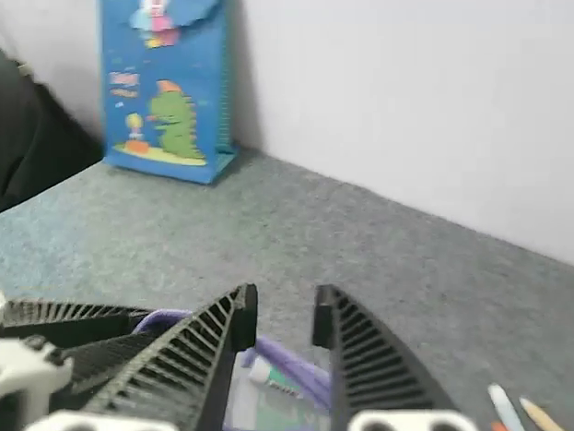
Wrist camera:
camera-to-blue dinosaur box distance (inches) = 22
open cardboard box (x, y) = Not in view
